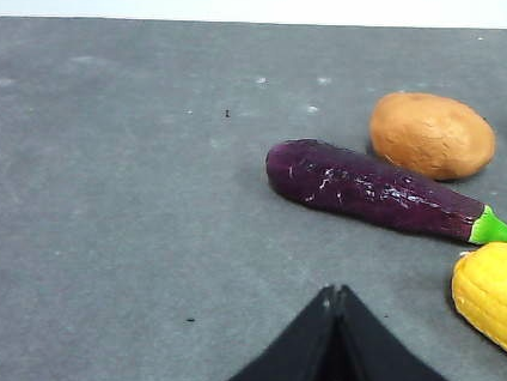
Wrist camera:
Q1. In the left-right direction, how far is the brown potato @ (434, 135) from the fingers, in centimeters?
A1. right: 6.8 cm

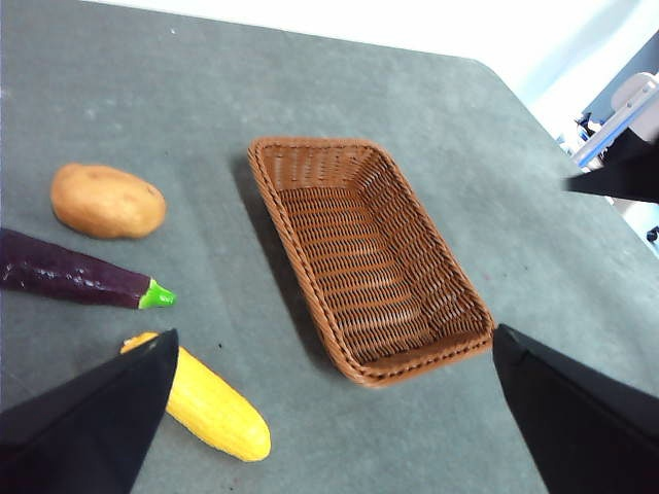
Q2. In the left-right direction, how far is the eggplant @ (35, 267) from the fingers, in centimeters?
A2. left: 23.0 cm

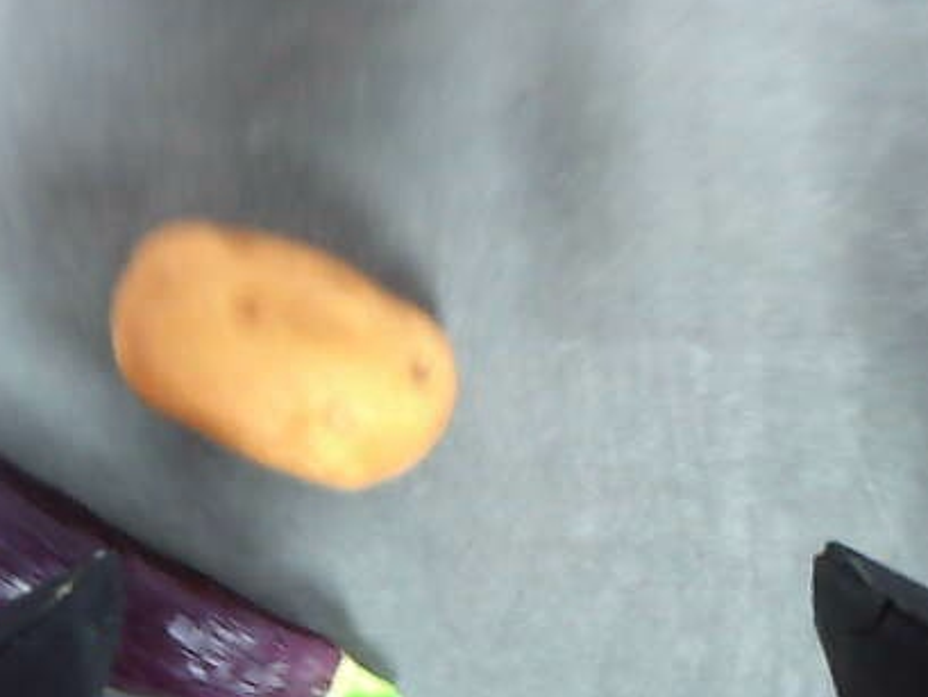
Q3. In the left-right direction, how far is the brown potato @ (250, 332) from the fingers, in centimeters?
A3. left: 5.5 cm

